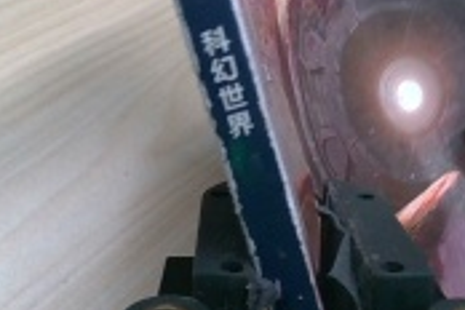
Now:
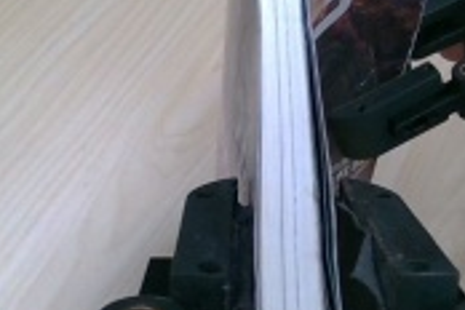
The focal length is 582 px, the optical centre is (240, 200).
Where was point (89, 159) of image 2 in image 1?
[141, 55]
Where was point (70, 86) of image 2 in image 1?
out of view
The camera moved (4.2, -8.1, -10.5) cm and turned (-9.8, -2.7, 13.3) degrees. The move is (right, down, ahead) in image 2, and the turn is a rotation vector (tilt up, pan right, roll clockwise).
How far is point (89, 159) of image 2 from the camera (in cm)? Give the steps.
Match in image 1: (141, 55)
Lens distortion: small
Corrected for the turn = (141, 55) rotated by (9.8, 2.7, -13.3) degrees = (120, -28)
Shift in y = -28 - 159 = -187 px
Pixels from centre = -28 - 200 = -228 px
Depth = (focal length * move down - pixels from centre * move ahead) / shift = (582 * (-8.1) - (-228) * (-10.5)) / (-187) = (-4714.2 - 2394) / (-187) = -7108.2 / (-187) = 38.0 cm
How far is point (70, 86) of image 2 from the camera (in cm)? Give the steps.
Match in image 1: out of view, so can't triangulate
Depth by eye ~ 40.9 cm
